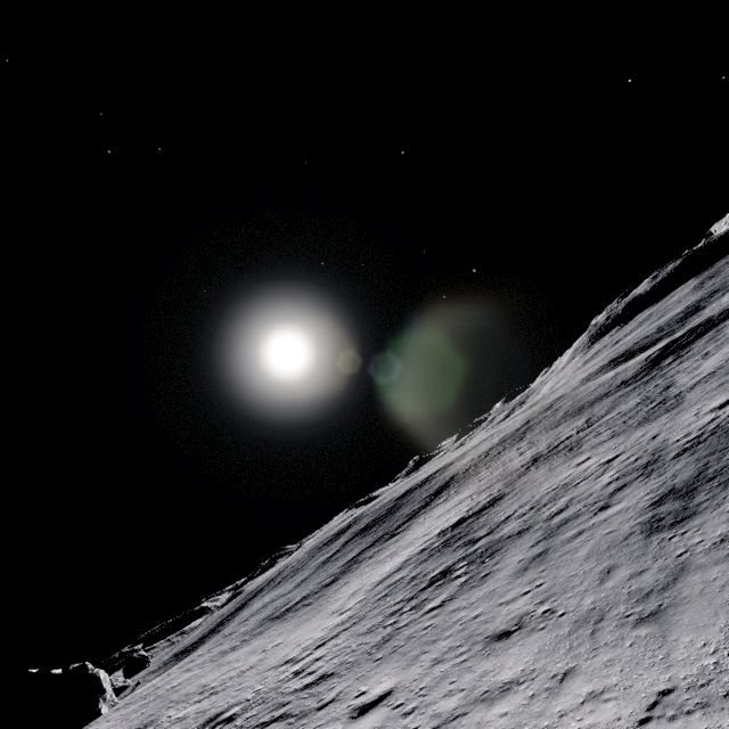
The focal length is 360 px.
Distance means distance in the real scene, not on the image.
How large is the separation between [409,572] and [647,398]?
69.8ft

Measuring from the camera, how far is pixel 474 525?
82.6 feet

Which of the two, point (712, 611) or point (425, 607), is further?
point (425, 607)

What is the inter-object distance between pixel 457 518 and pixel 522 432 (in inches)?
892

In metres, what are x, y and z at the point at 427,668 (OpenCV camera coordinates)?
(2.00, 9.59, 11.52)

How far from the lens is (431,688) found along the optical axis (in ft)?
33.7

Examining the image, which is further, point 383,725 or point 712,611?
point 383,725

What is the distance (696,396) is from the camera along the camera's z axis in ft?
66.8

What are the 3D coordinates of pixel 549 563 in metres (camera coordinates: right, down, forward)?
(6.83, 7.34, 13.45)

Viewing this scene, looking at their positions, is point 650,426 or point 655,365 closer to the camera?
point 650,426

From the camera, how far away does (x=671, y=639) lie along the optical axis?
23.5 ft

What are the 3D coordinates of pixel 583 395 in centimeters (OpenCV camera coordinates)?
(2649, 378, 4403)

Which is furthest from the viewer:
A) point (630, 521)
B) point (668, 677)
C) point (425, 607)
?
point (425, 607)

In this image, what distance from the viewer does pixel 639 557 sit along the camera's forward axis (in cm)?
1038

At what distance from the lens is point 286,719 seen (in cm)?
1379

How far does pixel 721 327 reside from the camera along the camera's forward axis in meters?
33.2

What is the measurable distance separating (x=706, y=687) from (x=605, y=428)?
24.0 meters

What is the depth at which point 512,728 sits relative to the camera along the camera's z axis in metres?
7.26

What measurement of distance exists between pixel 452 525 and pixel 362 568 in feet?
39.8

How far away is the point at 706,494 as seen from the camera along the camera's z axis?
11.3 meters

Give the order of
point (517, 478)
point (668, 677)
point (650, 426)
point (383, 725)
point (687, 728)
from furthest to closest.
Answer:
point (517, 478) > point (650, 426) > point (383, 725) > point (668, 677) > point (687, 728)

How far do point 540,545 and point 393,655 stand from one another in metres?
7.39

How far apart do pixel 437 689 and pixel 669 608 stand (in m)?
6.23
